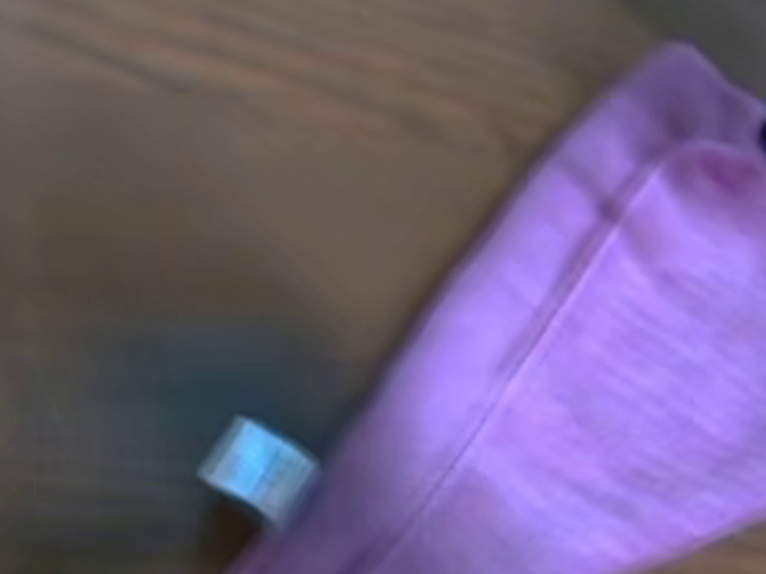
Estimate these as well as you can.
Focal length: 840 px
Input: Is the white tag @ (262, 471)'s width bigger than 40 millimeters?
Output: No
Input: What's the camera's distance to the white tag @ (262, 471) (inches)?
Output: 8.5 inches or so.
